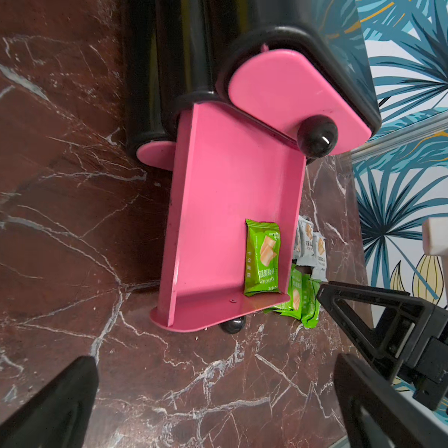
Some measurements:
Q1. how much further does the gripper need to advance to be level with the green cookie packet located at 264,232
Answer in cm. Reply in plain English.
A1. The axial distance from the jaws to the green cookie packet located at 264,232 is 19.0 cm.

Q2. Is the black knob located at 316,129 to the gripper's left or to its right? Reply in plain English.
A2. To grasp the black knob located at 316,129, the jaws have to slide right.

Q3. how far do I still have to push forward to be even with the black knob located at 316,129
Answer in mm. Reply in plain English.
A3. The forward distance from the fingertips along the tool axis to the black knob located at 316,129 is 139 mm.

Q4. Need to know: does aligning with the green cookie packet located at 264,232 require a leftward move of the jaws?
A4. Nope.

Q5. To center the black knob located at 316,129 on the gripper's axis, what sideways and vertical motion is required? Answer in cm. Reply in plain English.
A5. To line the gripper up with the black knob located at 316,129 in its own frame, it should move 7.8 cm right and 6.1 cm up.

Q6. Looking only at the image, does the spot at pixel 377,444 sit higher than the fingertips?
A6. Nope.

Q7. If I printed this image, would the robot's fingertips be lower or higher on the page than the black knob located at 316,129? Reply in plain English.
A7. The robot's fingertips are lower in the image.

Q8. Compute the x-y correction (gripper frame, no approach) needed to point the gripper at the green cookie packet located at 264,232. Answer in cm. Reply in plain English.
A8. In the gripper's frame, pointing the fingers straight at the green cookie packet located at 264,232 calls for a shift of 5.7 cm right and 5.1 cm down.

